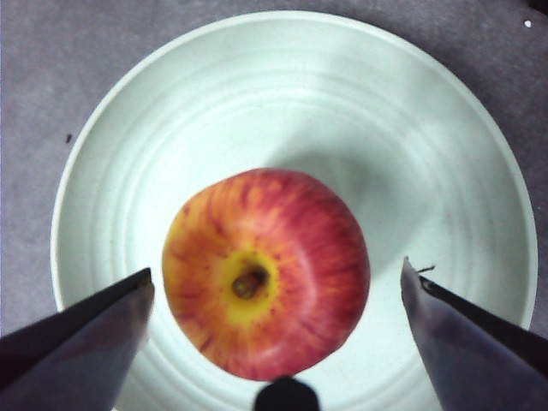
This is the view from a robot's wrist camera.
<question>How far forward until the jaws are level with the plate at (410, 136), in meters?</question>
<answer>0.058 m.</answer>
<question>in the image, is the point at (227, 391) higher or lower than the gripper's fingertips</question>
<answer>Lower.</answer>
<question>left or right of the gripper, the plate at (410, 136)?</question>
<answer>Right.</answer>
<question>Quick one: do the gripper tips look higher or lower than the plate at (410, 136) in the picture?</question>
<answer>Lower.</answer>
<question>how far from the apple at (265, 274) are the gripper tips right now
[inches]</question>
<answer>0.4 in.</answer>
